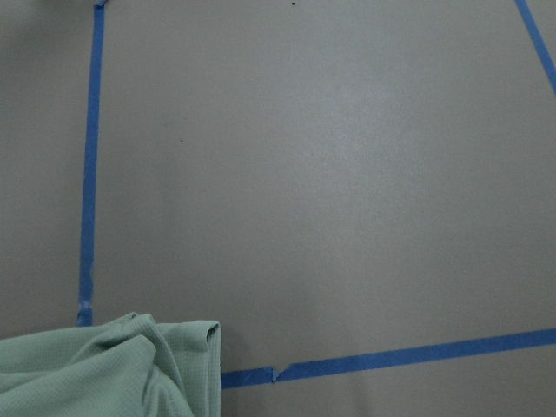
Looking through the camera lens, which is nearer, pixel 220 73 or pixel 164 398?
pixel 164 398

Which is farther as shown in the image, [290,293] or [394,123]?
[394,123]

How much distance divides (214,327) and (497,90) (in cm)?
30.4

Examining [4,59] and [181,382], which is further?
[4,59]

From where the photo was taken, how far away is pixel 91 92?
0.351 meters

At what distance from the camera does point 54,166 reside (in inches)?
12.83

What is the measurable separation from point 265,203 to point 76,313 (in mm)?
156

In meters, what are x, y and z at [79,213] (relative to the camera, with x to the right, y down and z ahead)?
(-0.154, 0.005, 0.310)

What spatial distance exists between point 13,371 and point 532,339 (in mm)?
352

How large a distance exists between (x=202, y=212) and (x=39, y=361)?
0.490ft

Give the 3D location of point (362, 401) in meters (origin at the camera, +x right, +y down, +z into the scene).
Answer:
(0.054, 0.126, 0.261)

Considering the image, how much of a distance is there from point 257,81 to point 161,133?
0.095 m

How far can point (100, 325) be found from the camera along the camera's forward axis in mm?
280

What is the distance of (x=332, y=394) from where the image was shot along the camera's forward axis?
0.262 metres

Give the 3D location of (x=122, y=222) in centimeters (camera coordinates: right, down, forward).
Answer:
(-11.9, 1.2, 30.7)

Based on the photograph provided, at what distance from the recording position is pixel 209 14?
1.252ft

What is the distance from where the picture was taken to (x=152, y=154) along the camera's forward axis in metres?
0.329

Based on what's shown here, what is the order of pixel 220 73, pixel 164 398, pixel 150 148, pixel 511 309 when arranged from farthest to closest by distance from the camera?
pixel 220 73 → pixel 150 148 → pixel 511 309 → pixel 164 398

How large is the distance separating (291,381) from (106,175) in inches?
8.30

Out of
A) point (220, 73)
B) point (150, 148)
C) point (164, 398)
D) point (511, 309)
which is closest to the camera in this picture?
point (164, 398)

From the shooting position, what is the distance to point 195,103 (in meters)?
0.345

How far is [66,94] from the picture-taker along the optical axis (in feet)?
1.152

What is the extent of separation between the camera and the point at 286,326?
27.8 cm
